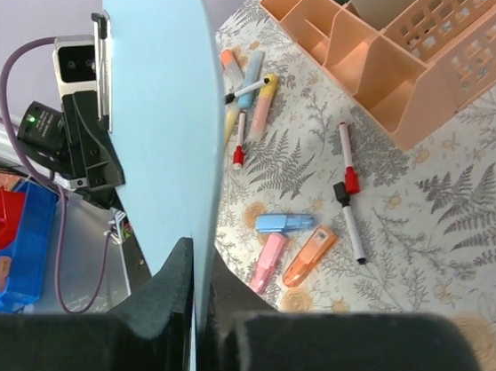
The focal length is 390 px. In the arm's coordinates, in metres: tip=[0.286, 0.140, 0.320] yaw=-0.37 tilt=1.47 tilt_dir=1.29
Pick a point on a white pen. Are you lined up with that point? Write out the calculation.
White pen: at (340, 192)
Going straight down, the gripper lands at: (434, 352)
Gap right in the picture ≈ -0.044 m
Gap up in the picture ≈ 0.187 m
Picture right, in the arm's axes = (cos(yaw), sin(yaw)) = (cos(-0.37), sin(-0.37)) = (0.932, -0.362)
Picture up, in the arm's axes = (-sin(yaw), cos(yaw)) = (0.362, 0.932)
Move = gap right * picture right + gap up * picture up = -0.044 * (0.932, -0.362) + 0.187 * (0.362, 0.932) = (0.027, 0.190) m
Target = tip + move = (0.286, 0.140) + (0.027, 0.190) = (0.313, 0.330) m
Distance to move = sqrt(0.027^2 + 0.190^2) = 0.192 m
Lined up (within 0.02 m)? 0.192 >= 0.02, so no
